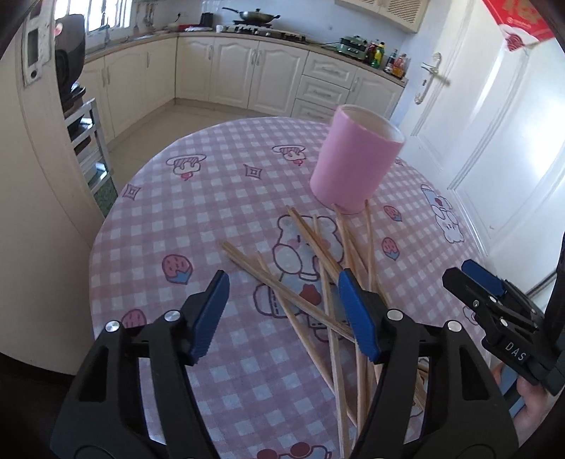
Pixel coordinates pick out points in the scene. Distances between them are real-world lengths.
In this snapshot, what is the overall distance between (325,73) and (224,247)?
5.694 feet

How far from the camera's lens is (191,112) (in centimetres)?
173.3

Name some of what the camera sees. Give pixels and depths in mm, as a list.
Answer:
- pink checked tablecloth [211, 197]: 228 mm

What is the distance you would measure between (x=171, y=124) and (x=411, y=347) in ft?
6.51

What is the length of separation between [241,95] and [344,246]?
191.0cm

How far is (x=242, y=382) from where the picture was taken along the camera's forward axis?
0.12 m

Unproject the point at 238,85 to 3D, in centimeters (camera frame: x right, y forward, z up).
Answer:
(-41.0, 163.2, 115.9)

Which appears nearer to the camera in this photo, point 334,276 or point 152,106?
point 334,276

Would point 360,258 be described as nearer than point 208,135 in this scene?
Yes

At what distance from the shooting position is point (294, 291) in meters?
0.18

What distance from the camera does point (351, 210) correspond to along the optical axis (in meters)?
0.26

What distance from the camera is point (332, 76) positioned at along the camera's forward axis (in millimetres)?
1430

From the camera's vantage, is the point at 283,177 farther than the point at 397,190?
No

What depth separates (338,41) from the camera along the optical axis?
1551mm

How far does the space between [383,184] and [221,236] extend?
0.26m

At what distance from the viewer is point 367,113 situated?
0.23m

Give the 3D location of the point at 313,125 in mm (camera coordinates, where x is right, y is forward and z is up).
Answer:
(56, 399, 179)

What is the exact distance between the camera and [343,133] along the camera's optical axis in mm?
196
